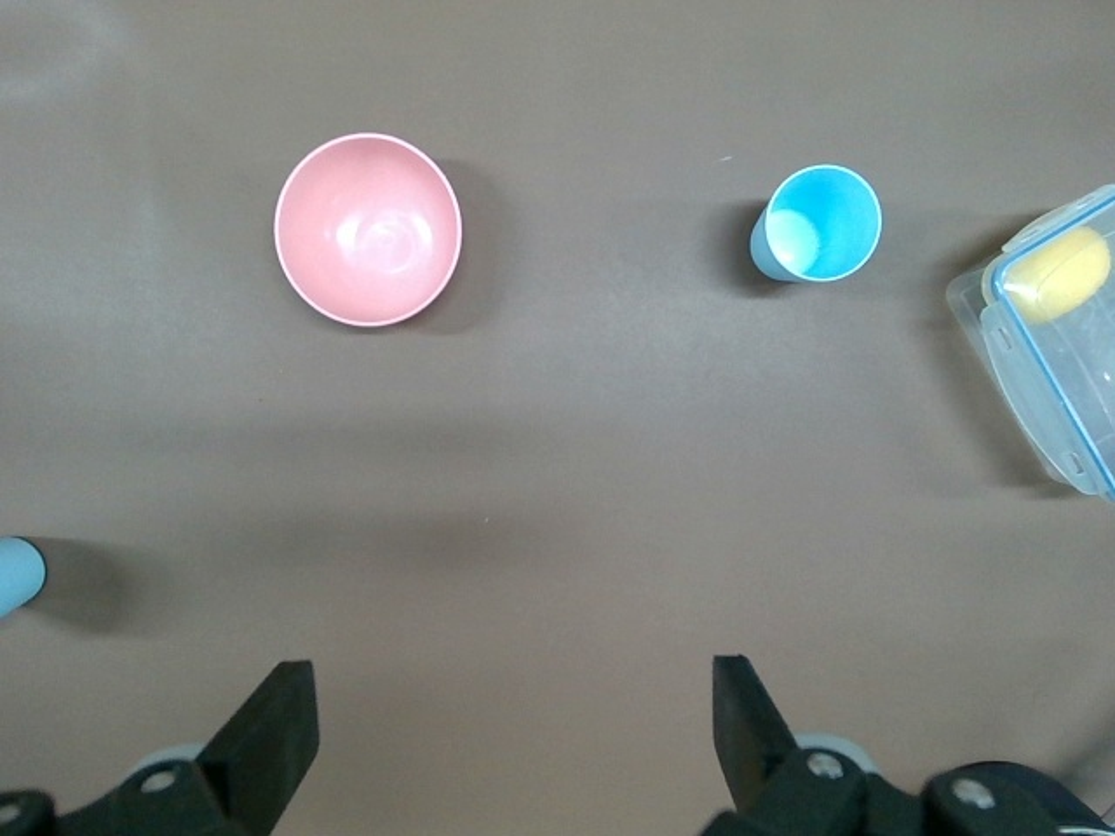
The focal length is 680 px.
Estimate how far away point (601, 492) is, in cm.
54.1
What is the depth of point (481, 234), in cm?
52.7
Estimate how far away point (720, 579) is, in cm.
54.6
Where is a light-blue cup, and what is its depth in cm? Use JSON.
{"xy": [819, 230], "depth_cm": 50.9}
